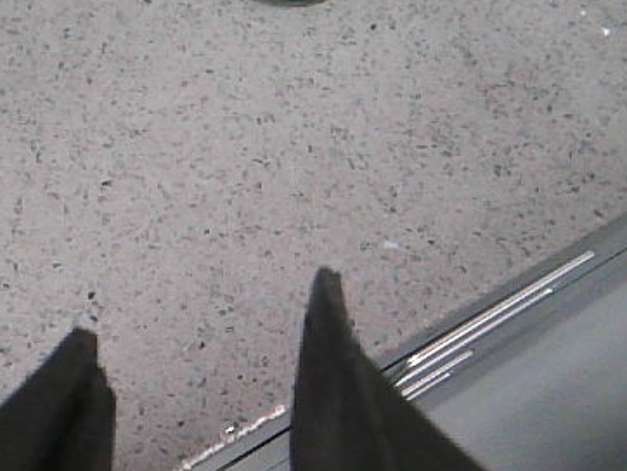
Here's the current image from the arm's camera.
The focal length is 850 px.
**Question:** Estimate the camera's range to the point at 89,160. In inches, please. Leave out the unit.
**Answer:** 11.5

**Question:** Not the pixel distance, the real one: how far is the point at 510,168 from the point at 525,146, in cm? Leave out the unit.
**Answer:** 1.2

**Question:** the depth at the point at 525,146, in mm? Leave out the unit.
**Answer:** 327

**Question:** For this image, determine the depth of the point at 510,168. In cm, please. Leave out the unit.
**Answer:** 32.2

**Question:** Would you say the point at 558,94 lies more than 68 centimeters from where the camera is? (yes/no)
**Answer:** no

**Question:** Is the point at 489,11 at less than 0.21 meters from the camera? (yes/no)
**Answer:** no

